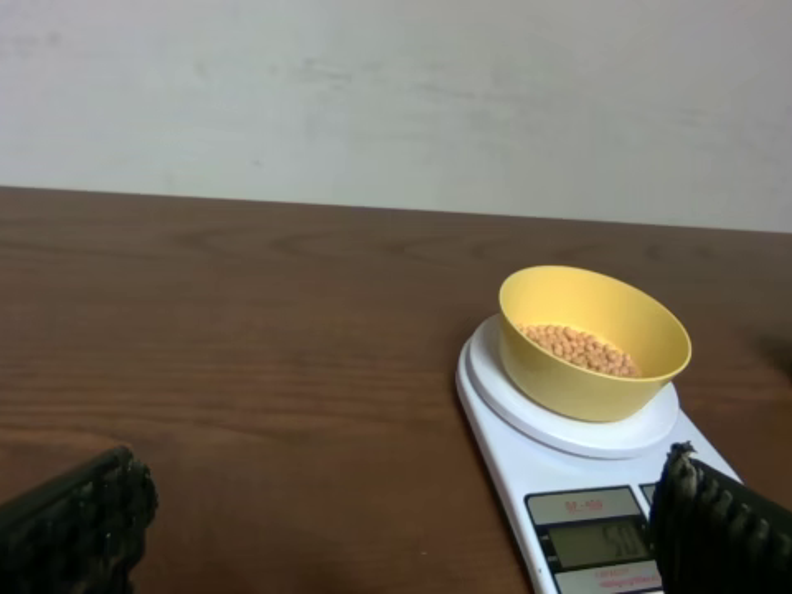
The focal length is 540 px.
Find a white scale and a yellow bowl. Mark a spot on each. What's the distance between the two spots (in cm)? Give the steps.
White scale: pixel (575, 469), depth ≈ 30.2 cm
Yellow bowl: pixel (563, 296), depth ≈ 38.4 cm
Gap across the image ≈ 10.0 cm
Depth gap = 38.4 - 30.2 = 8.2 cm
Straight-line distance = √(gap across the image² + depth gap²) = √(10.0² + 8.2²) = 12.9 cm
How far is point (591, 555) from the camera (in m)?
0.264
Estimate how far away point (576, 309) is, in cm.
38.6
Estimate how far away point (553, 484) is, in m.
0.293
